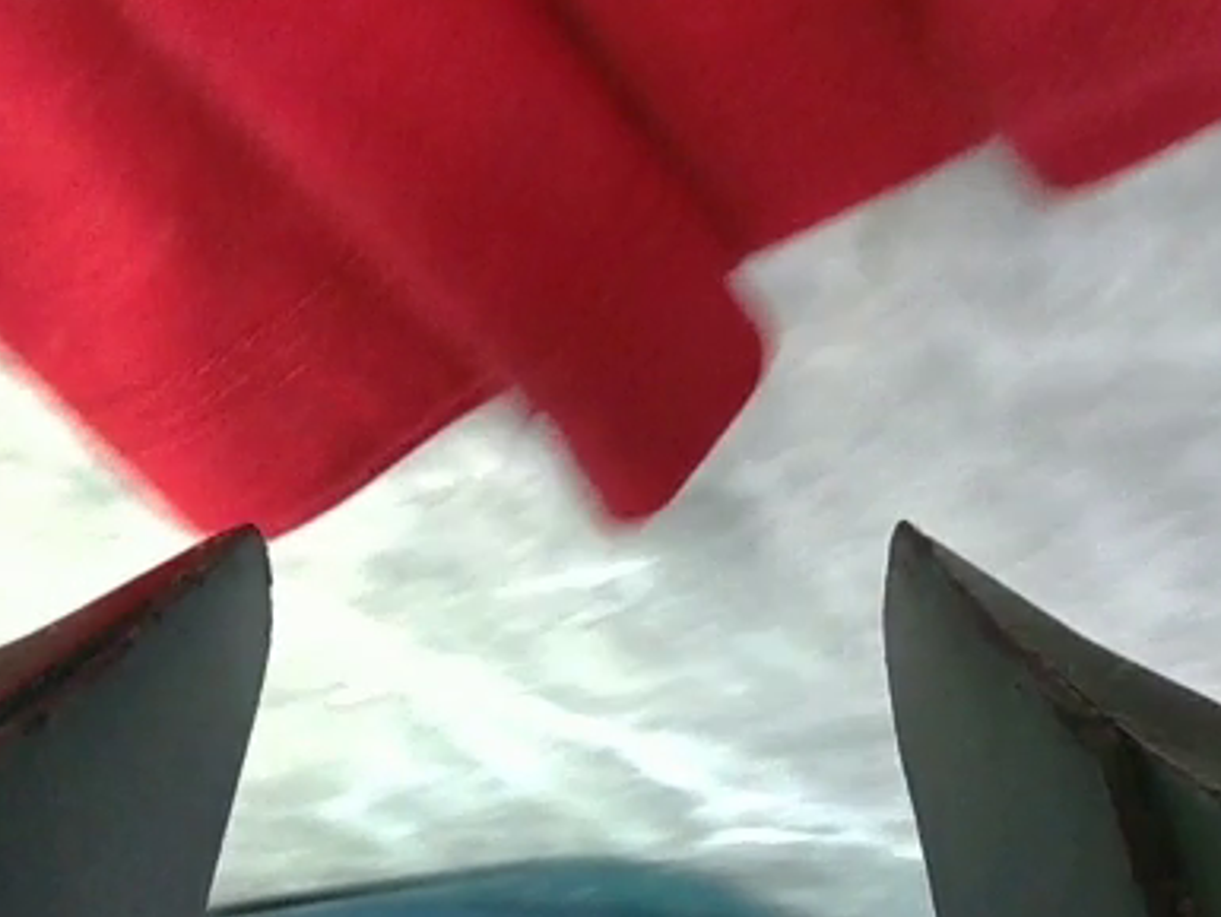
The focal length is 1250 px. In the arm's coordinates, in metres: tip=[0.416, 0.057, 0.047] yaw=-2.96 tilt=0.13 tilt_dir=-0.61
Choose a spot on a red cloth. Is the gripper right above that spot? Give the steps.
Red cloth: pixel (340, 42)
Spot straight below the gripper: (597, 380)
Error right in the picture ≈ -0.023 m
Error up in the picture ≈ 0.056 m
Picture right, in the arm's axes = (cos(yaw), sin(yaw)) = (cos(-2.96), sin(-2.96)) = (-0.984, -0.181)
Picture up, in the arm's axes = (-sin(yaw), cos(yaw)) = (0.181, -0.984)
Move = error right × picture right + error up × picture up = -0.023 × (-0.984, -0.181) + 0.056 × (0.181, -0.984) = (0.033, -0.051) m
Goal = tip + move = (0.416, 0.057) + (0.033, -0.051) = (0.449, 0.006) m
Distance to move = √(0.033² + (-0.051)²) = 0.061 m
Lined up (within 0.02 m)? 0.061 ≥ 0.02, so no
